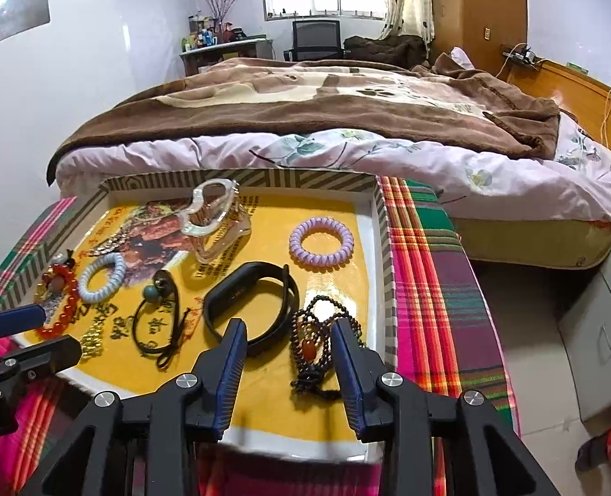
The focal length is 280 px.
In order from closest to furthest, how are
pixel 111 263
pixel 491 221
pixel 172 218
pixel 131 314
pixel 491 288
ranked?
pixel 131 314 < pixel 111 263 < pixel 172 218 < pixel 491 221 < pixel 491 288

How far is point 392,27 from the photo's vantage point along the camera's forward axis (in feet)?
5.934

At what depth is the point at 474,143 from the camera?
552 millimetres

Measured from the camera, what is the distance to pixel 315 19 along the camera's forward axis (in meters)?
1.935

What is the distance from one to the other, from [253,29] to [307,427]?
2934mm

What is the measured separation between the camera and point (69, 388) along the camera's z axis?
5.07 inches

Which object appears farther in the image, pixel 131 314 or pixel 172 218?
pixel 172 218

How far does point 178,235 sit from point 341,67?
1554 millimetres

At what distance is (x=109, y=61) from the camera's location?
45.74 inches

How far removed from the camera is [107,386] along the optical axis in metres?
0.134

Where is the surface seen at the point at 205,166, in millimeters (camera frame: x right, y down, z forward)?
(-205, -172, 540)

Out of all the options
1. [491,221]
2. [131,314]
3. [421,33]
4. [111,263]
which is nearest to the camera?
[131,314]

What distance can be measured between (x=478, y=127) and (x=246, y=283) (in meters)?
0.827

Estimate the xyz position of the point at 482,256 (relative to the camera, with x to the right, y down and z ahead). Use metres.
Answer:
(0.426, 0.016, 0.574)

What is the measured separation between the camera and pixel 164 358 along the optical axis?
153mm

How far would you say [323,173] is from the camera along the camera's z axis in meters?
0.255

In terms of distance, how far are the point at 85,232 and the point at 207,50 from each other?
245.8 cm

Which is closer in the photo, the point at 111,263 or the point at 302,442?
the point at 302,442

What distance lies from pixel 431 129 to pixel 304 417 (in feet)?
2.294

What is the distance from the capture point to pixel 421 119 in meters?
0.677

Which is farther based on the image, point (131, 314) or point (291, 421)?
point (131, 314)

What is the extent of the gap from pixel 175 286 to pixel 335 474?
161mm

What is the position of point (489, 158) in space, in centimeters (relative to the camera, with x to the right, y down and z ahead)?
(41.4, -20.1, 50.6)
